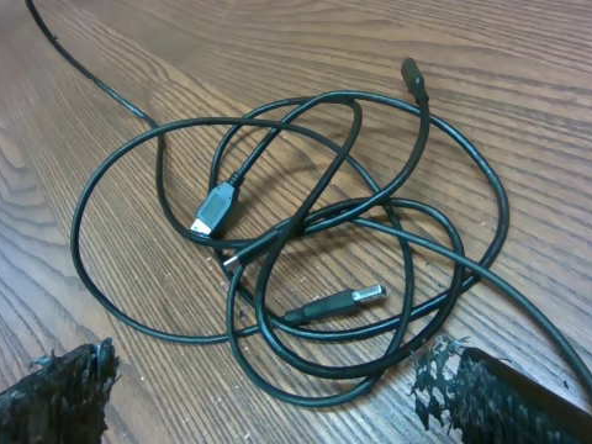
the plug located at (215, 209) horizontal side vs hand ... Left.
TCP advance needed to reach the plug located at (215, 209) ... 142 mm.
